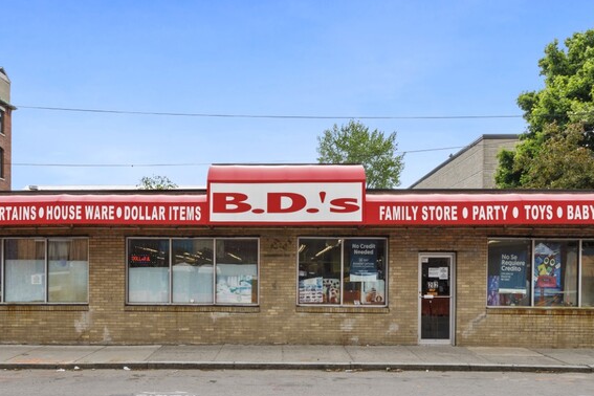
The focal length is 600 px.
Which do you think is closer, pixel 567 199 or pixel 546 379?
pixel 546 379

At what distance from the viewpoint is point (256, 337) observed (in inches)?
544

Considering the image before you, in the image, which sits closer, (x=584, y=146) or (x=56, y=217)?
(x=56, y=217)

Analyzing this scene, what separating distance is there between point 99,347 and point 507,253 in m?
9.58

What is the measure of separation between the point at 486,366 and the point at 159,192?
764 centimetres

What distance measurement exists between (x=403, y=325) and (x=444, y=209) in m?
2.93

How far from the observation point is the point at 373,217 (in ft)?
42.6

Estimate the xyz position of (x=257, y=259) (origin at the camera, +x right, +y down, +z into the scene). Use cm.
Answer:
(-94, 142, 1403)

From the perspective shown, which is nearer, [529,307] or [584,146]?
[529,307]

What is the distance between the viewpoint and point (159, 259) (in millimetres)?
14086

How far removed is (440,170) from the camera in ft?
163

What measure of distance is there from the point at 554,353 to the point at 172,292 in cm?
848

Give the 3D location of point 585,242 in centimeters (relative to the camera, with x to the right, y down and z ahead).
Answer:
(663, 103, 1443)

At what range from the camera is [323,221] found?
12.8m

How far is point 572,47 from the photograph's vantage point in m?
27.7

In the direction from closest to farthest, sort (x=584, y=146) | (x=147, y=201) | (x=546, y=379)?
(x=546, y=379), (x=147, y=201), (x=584, y=146)

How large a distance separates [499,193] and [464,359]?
12.5 ft

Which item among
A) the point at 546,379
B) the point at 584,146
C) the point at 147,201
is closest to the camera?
the point at 546,379

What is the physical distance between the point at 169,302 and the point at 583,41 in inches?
891

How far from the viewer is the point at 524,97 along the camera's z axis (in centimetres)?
3001

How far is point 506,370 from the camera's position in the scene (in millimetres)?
11754

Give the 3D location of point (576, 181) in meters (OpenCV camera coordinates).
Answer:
(8.27, -0.49, 18.50)

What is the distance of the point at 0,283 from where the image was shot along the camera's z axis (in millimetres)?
13928
